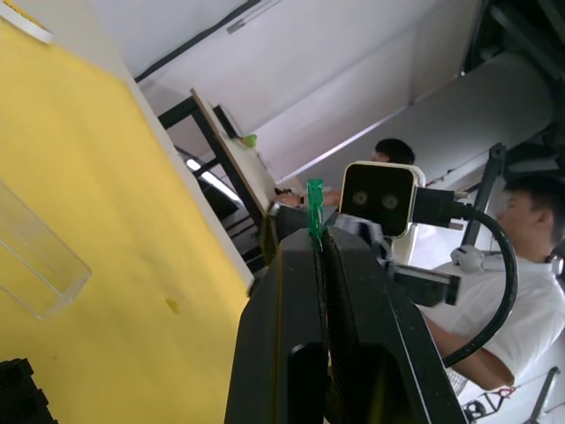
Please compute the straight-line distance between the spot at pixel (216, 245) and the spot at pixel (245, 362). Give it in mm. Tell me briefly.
I'd say 568 mm.
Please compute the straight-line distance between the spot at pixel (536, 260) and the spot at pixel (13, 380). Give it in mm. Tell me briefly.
I'd say 1287 mm.
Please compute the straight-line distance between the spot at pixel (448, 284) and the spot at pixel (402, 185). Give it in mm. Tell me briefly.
I'd say 66 mm.
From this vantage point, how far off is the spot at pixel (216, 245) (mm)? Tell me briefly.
615 mm or so.
